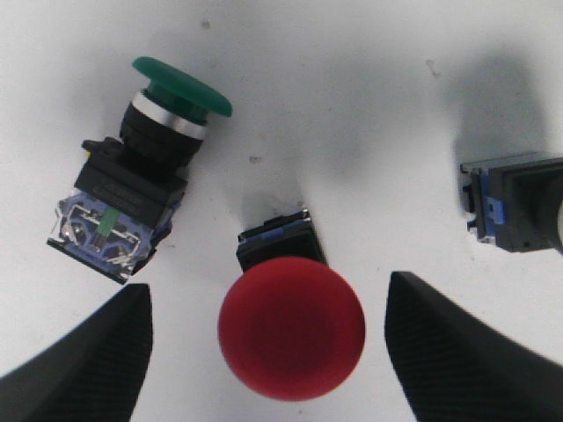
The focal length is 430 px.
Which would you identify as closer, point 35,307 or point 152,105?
point 152,105

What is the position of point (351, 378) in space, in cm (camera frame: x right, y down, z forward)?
(3.1, 8.4, 19.5)

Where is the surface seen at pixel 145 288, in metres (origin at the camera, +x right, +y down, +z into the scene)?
(-0.033, 0.024, 0.106)

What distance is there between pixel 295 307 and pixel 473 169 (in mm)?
99

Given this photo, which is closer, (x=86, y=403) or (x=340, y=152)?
(x=86, y=403)

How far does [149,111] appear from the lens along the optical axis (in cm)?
15.0

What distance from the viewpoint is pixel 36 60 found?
18.2 centimetres

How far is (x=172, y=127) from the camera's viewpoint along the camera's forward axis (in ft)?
0.50

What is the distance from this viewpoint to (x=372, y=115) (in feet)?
0.59

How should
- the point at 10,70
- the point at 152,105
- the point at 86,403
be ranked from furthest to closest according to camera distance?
the point at 10,70, the point at 152,105, the point at 86,403

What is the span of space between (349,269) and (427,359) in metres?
0.10

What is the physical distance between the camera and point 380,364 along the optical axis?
0.19m

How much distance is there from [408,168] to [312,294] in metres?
0.09

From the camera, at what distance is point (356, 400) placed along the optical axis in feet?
0.64

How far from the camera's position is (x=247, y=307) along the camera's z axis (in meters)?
0.12

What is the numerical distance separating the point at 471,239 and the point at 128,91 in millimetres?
159

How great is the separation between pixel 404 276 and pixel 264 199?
90 mm

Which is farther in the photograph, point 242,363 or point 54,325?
point 54,325

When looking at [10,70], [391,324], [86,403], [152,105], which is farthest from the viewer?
[10,70]

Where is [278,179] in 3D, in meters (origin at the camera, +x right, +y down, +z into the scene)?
(-0.001, -0.005, 0.185)

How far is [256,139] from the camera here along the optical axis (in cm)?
18.3

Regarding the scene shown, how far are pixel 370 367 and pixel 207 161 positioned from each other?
11.7 cm

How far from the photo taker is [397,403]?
0.644 ft
